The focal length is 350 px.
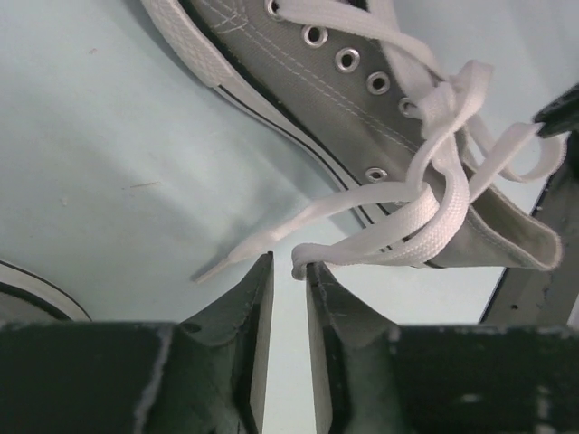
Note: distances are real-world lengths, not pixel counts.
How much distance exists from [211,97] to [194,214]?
2.15 inches

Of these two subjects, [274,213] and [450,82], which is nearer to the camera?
[450,82]

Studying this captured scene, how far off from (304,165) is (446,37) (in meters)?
0.146

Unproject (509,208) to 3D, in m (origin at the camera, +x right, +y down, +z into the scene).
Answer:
(0.110, -0.006, 0.177)

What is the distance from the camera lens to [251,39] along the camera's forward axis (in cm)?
12.8

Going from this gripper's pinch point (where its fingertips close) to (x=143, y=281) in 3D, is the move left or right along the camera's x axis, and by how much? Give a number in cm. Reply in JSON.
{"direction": "left", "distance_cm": 6.3}

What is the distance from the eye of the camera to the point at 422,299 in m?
0.246

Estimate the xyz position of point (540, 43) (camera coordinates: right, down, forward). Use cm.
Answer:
(21.2, -15.0, 29.9)

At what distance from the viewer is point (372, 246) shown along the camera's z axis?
125 mm

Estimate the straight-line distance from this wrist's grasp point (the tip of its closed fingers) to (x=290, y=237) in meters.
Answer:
0.039

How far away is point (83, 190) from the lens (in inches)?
5.47

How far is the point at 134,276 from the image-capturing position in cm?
15.1

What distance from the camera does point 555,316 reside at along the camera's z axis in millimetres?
335

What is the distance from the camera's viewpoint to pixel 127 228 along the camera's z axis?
5.82 inches

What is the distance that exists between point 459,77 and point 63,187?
0.511ft

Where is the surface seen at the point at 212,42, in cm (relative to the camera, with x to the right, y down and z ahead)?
(-3.1, -6.8, 13.4)

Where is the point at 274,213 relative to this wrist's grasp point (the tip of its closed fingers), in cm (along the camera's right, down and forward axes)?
(-0.7, -2.1, 3.3)

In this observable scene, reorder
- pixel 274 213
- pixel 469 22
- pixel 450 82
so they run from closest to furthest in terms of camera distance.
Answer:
pixel 450 82, pixel 274 213, pixel 469 22

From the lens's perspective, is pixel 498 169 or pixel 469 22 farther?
pixel 469 22

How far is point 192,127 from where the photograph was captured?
0.159 meters

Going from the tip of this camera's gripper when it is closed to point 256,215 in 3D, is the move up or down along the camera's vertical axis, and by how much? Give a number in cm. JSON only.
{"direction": "up", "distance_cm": 2.0}

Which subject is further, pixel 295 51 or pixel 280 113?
pixel 280 113

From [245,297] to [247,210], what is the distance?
83 mm

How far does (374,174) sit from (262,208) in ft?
0.187

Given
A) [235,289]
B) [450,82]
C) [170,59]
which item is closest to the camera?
[235,289]

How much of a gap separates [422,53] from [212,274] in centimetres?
12.7

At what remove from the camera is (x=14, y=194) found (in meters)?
0.128
